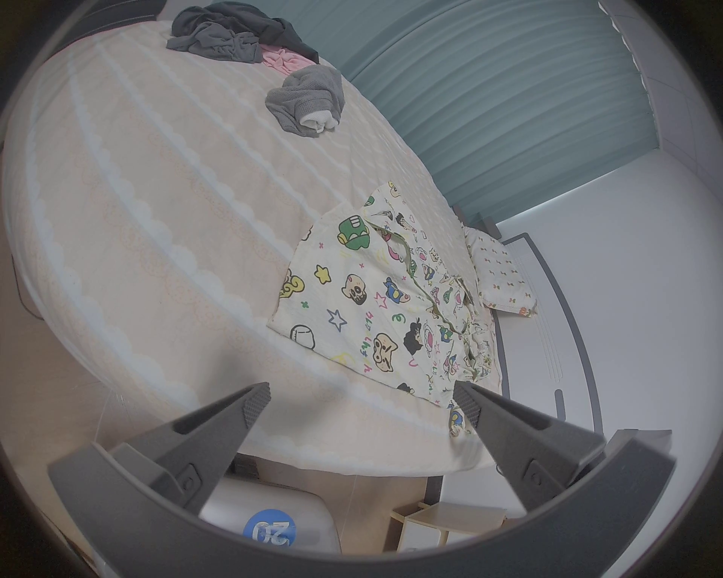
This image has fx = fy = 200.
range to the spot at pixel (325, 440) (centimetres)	15.2
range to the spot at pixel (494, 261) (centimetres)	104.3
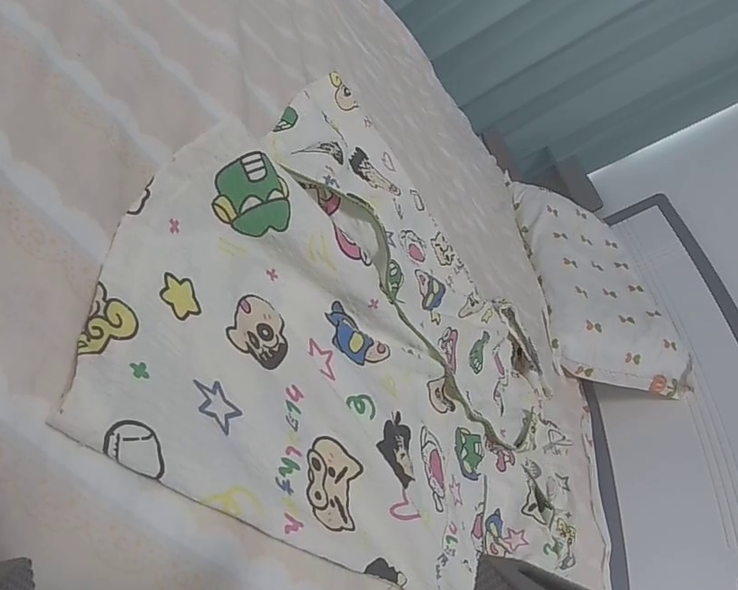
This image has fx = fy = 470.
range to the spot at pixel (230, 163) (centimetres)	22.4
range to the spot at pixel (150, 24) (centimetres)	27.1
